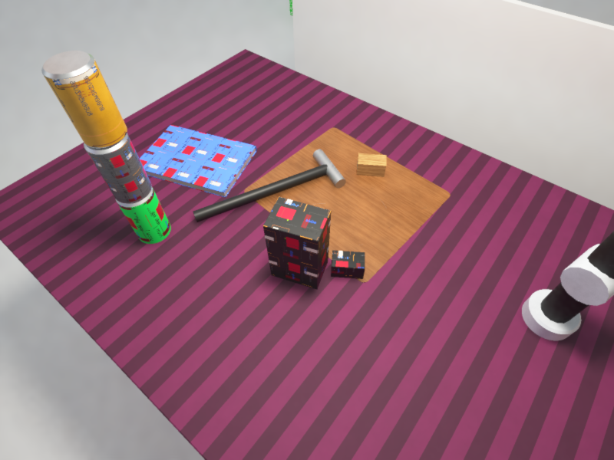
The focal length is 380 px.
the box at <348, 264> distance from lens ... 696 mm
the can at <121, 171> depth estimate ... 618 mm
the surface at <97, 166> distance from viewpoint ... 610 mm
the surface at <469, 313> z distance from camera ... 676 mm
the surface at <314, 274> z distance from camera ... 669 mm
more remote of the surface at <182, 106> and the surface at <120, 183> ... the surface at <182, 106>
